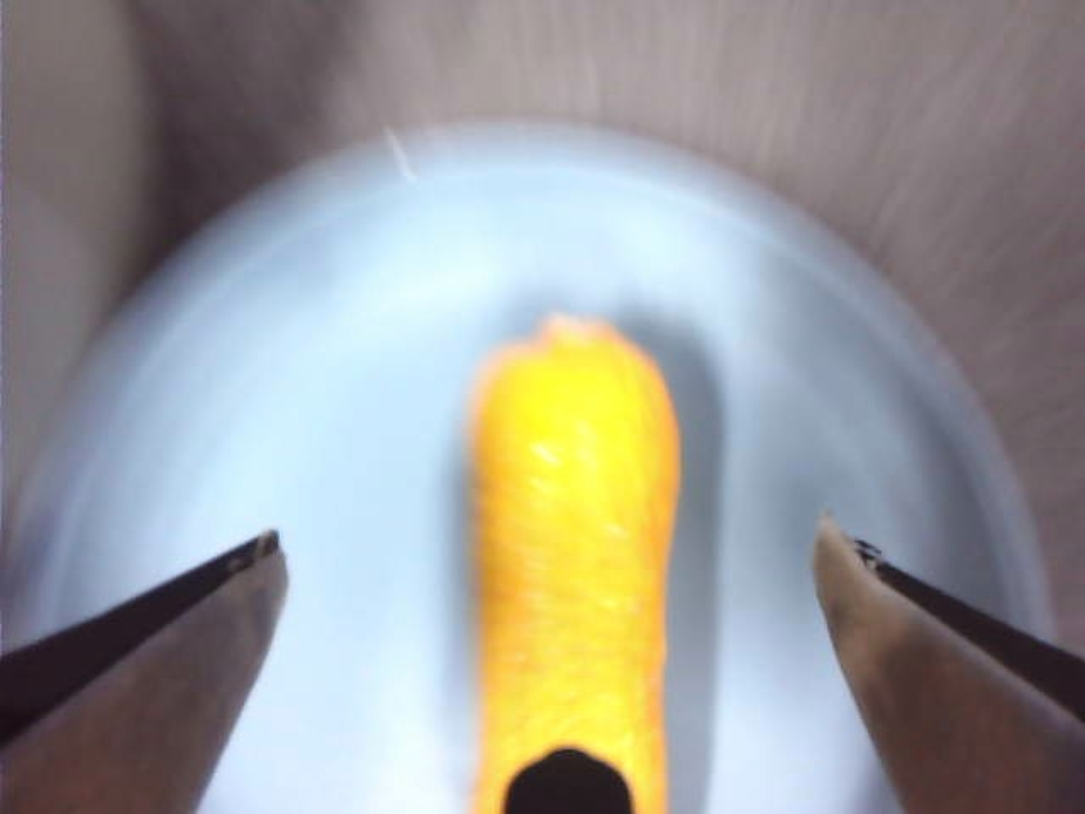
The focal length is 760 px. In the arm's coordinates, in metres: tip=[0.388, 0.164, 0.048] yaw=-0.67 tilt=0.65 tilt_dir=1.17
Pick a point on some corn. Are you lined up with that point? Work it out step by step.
Corn: at (572, 594)
Going straight down, the gripper lands at: (555, 551)
Error right in the image ≈ 0.004 m
Error up in the image ≈ -0.007 m
Image right, in the arm's axes = (cos(yaw), sin(yaw)) = (cos(-0.67), sin(-0.67)) = (0.784, -0.621)
Image up, in the arm's axes = (-sin(yaw), cos(yaw)) = (0.621, 0.784)
Move = error right × image right + error up × image up = 0.004 × (0.784, -0.621) + (-0.007) × (0.621, 0.784) = (-0.001, -0.008) m
Goal = tip + move = (0.388, 0.164) + (-0.001, -0.008) = (0.387, 0.156) m
Distance to move = √((-0.001)² + (-0.008)²) = 0.008 m
Lined up (within 0.02 m)? 0.008 < 0.02, so yes
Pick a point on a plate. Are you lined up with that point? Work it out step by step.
Plate: at (304, 389)
Going straight down, the gripper lands at: (555, 551)
Error right in the image ≈ -0.064 m
Error up in the image ≈ 0.040 m
Image right, in the arm's axes = (cos(yaw), sin(yaw)) = (cos(-0.67), sin(-0.67)) = (0.784, -0.621)
Image up, in the arm's axes = (-sin(yaw), cos(yaw)) = (0.621, 0.784)
Move = error right × image right + error up × image up = -0.064 × (0.784, -0.621) + 0.040 × (0.621, 0.784) = (-0.025, 0.071) m
Goal = tip + move = (0.388, 0.164) + (-0.025, 0.071) = (0.363, 0.235) m
Distance to move = √((-0.025)² + 0.071²) = 0.075 m
Lined up (within 0.02 m)? 0.075 ≥ 0.02, so no
